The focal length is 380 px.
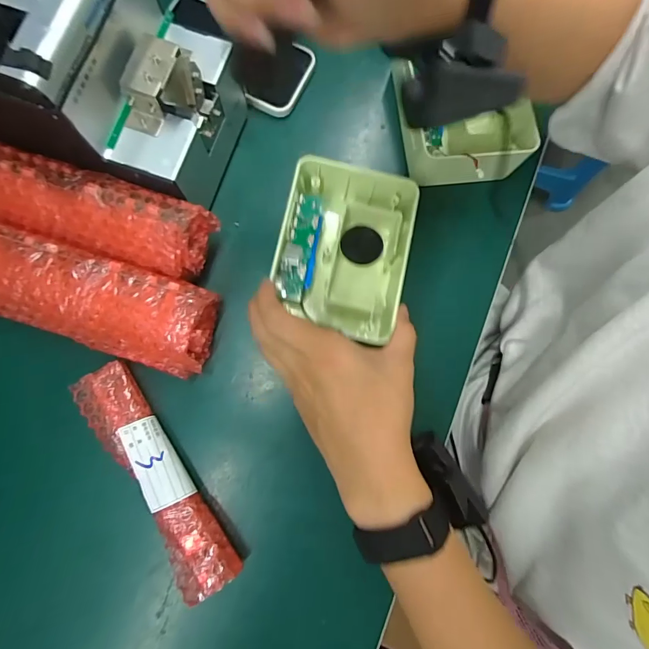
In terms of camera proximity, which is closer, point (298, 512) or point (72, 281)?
point (72, 281)

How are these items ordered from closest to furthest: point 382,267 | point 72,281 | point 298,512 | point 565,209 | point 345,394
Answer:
point 345,394
point 72,281
point 298,512
point 382,267
point 565,209

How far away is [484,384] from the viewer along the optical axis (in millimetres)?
410

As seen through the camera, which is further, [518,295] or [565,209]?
[565,209]

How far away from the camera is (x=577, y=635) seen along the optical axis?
25.0 cm

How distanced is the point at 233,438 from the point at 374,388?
0.142 metres

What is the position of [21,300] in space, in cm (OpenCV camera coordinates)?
(-22.8, -1.8, 28.6)

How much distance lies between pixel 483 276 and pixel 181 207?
0.957ft

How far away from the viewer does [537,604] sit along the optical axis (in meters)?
0.288

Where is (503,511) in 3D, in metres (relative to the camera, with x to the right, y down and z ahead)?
(0.151, 0.158, 0.321)

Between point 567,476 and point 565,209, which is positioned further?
point 565,209

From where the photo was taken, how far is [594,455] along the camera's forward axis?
252 mm

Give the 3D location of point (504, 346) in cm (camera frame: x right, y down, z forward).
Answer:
(17.7, 2.2, 37.3)

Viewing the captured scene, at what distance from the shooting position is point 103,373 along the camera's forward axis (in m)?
0.307

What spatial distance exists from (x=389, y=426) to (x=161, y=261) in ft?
0.670

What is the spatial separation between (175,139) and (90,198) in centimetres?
7.5

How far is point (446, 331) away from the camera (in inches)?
15.31

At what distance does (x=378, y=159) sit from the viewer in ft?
1.278

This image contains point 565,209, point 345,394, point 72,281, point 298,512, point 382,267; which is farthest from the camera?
point 565,209

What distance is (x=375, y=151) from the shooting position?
38.7 centimetres

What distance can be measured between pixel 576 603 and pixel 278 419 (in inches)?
9.68

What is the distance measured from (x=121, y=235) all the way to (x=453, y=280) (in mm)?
307

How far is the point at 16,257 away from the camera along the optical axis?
0.918ft
